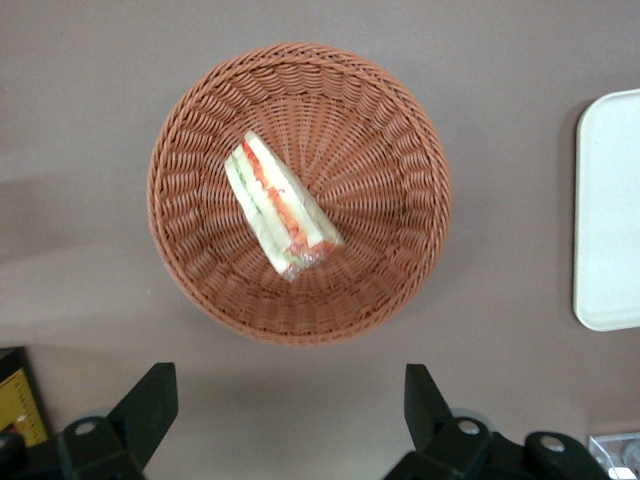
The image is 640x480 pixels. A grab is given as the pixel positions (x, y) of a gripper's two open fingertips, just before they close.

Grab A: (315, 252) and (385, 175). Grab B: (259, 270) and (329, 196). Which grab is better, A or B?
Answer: B

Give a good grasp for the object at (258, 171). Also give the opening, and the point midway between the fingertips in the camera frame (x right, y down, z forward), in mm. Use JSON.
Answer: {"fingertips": [[244, 255], [329, 197]], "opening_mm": 89, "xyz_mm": [-31, -15, 329]}

